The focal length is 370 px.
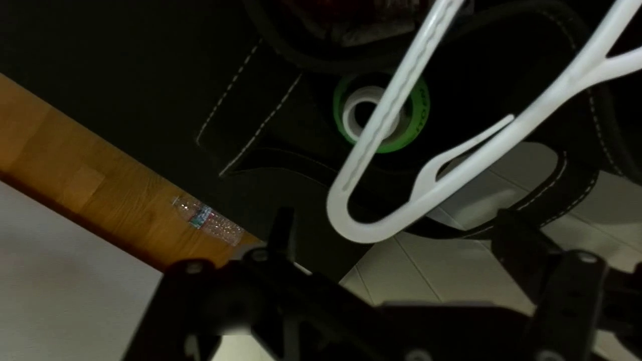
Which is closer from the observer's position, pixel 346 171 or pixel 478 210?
pixel 346 171

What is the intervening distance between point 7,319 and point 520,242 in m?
0.784

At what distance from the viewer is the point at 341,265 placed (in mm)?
581

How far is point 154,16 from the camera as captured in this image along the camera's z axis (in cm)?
40.4

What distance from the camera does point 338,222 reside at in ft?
0.612

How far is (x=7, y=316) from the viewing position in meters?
0.610

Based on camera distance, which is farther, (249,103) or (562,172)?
(562,172)

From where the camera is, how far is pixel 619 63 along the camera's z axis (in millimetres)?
173

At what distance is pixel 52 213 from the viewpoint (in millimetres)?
843

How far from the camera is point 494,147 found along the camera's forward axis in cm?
20.4

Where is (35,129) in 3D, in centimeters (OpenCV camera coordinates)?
(-65.2, -11.9, 83.4)

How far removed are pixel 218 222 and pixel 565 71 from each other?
0.873m

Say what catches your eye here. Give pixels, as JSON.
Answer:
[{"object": "clear bottle", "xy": [216, 223]}, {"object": "white ring", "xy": [349, 117]}]

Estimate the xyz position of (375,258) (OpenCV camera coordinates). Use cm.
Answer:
(8.4, 12.5, 59.4)

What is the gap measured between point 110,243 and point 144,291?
0.492 feet

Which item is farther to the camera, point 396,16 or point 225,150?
point 396,16

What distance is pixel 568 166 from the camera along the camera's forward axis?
0.224 metres

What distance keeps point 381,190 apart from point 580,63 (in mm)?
331
